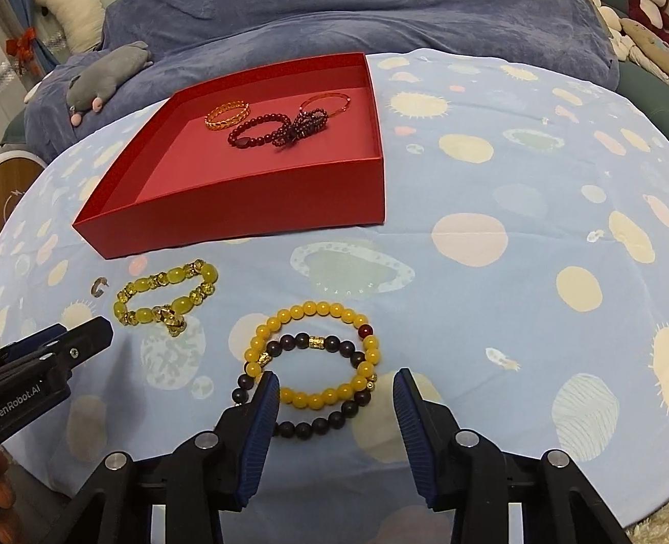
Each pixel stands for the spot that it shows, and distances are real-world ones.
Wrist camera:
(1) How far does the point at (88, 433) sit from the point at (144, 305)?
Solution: Straight line: 10.1 centimetres.
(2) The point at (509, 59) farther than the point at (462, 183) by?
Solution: By about 46.0 centimetres.
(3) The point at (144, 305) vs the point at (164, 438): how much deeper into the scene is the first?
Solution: My estimate is 5.6 centimetres.
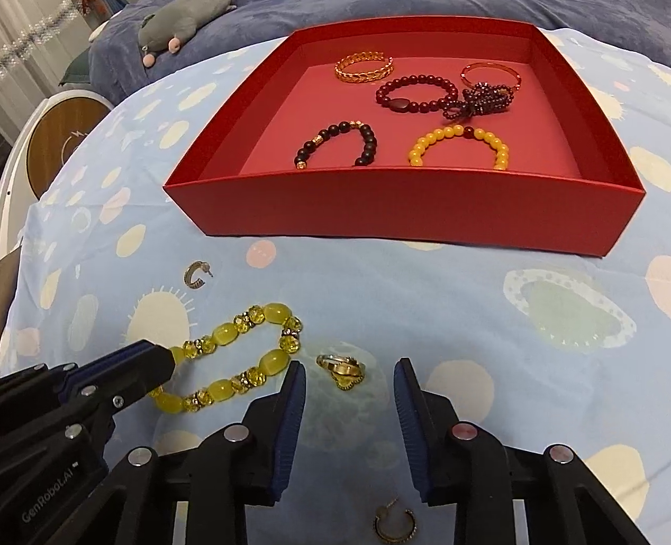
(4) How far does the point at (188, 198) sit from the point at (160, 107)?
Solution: Straight line: 36.0 centimetres.
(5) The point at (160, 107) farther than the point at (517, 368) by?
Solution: By about 27.9 centimetres.
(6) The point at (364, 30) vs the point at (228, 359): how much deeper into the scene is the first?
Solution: My estimate is 10.3 centimetres.
